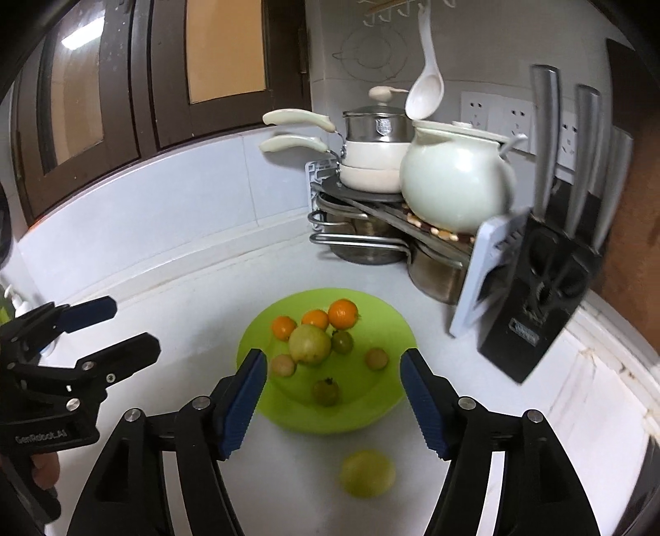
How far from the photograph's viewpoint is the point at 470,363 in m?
0.28

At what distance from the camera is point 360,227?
0.42 m

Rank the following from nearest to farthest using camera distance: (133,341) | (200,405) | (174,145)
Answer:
(200,405)
(133,341)
(174,145)

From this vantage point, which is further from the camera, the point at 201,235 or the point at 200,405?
the point at 201,235

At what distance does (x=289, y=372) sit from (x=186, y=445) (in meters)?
0.23

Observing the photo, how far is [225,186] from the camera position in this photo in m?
0.45

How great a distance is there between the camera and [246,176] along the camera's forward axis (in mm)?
461

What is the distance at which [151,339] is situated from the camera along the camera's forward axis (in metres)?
0.11

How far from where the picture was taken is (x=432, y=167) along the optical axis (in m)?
0.24

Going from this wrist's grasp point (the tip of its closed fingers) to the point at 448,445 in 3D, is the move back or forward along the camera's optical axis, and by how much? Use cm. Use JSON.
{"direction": "back", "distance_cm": 7.0}

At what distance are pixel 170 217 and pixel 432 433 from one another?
53.0 cm

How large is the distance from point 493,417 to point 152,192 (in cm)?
54.9

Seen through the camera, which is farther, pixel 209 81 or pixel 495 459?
pixel 209 81

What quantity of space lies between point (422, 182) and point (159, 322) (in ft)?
1.50

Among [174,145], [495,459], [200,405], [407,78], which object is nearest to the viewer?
[200,405]

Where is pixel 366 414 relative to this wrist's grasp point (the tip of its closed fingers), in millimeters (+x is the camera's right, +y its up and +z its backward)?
(32, -95, -100)

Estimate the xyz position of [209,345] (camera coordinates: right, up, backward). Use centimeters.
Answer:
(-18.0, -9.0, -33.0)

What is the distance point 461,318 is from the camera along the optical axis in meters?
0.28

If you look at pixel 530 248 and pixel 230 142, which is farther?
pixel 230 142

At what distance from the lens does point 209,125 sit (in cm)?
41.1

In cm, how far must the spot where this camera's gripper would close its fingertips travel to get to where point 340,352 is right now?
17.8

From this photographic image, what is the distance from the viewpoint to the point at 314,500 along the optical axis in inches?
6.76

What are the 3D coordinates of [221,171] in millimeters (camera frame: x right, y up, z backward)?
(-218, 218, -428)

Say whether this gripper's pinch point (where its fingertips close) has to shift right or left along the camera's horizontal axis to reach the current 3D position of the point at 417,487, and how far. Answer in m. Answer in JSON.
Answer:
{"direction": "right", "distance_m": 0.078}

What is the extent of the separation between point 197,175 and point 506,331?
1.835ft

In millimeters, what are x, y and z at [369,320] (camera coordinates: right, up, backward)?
(49, -52, -345)

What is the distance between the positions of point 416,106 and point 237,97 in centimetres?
36.9
